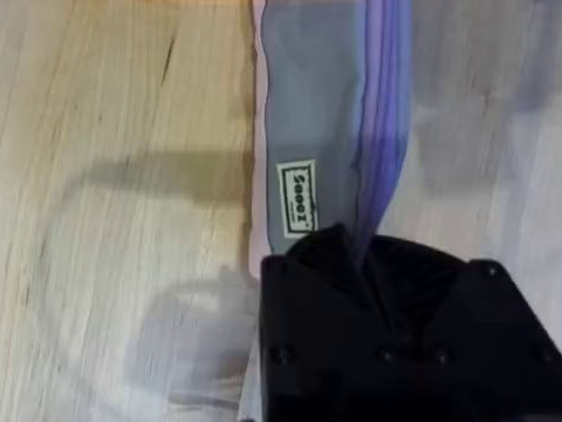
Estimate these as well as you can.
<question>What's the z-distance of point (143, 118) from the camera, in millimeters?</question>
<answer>Approximately 270 mm</answer>
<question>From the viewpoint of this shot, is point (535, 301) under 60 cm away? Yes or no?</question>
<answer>Yes</answer>
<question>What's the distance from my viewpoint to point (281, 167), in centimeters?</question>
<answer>Approximately 21.8 cm</answer>
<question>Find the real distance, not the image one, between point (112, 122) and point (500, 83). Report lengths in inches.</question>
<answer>Approximately 10.1 in</answer>
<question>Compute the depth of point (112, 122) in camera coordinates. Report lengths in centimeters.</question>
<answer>Approximately 26.8 cm</answer>
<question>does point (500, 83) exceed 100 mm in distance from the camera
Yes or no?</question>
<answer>Yes</answer>
